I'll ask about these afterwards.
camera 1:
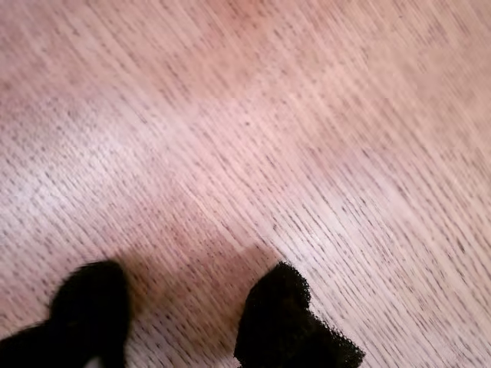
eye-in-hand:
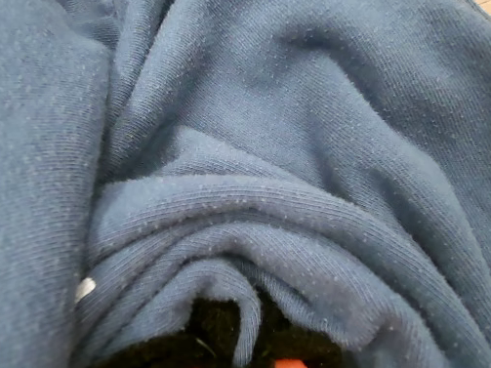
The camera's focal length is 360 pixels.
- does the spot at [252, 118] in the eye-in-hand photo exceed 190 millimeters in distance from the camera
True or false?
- false
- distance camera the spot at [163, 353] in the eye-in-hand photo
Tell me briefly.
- Close to 77 millimeters.
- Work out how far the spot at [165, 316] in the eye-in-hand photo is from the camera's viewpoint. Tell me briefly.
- About 80 millimeters from the camera.
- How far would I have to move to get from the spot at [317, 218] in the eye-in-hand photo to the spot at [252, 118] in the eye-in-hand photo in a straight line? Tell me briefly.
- Roughly 32 millimeters in a straight line.
